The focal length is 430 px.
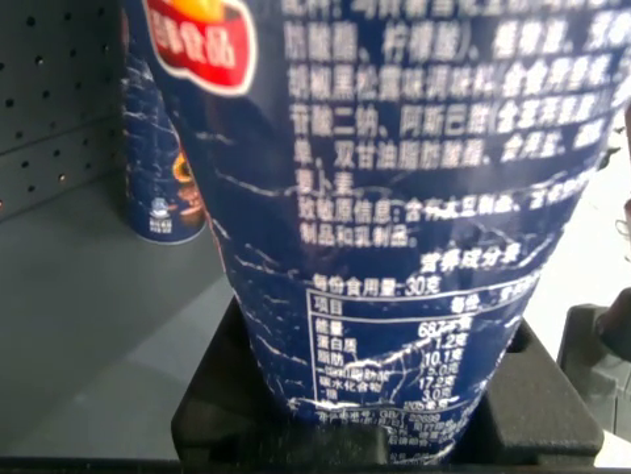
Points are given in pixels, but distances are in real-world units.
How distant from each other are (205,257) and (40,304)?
12.3 cm

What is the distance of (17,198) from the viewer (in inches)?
13.15

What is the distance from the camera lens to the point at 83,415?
25.7 cm

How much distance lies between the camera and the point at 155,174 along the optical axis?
0.310 meters

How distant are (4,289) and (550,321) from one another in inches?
23.10

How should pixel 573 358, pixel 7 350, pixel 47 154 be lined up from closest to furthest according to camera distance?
pixel 7 350 < pixel 47 154 < pixel 573 358

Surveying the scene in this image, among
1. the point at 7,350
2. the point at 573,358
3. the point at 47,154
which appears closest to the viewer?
the point at 7,350

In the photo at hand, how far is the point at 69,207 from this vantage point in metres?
0.365

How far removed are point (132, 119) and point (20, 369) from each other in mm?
171

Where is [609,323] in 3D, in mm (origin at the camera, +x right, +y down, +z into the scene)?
(345, 101, 489)

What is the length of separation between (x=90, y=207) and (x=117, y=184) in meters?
0.037

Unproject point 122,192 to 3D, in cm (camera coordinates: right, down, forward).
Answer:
(-17.3, -4.0, 39.3)

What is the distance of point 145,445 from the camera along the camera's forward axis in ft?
0.829

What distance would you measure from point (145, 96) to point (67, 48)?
0.092 metres

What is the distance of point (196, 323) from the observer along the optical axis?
321 millimetres

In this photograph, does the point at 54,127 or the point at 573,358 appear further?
the point at 573,358

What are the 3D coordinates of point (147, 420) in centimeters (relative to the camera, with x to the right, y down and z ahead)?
(-10.2, 11.3, 26.4)

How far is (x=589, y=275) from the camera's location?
61.0 cm

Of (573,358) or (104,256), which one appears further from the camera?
(573,358)

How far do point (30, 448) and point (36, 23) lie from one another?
10.12 inches

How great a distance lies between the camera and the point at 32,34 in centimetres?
27.9

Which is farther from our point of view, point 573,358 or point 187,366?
point 573,358

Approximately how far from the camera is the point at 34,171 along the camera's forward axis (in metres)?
0.335
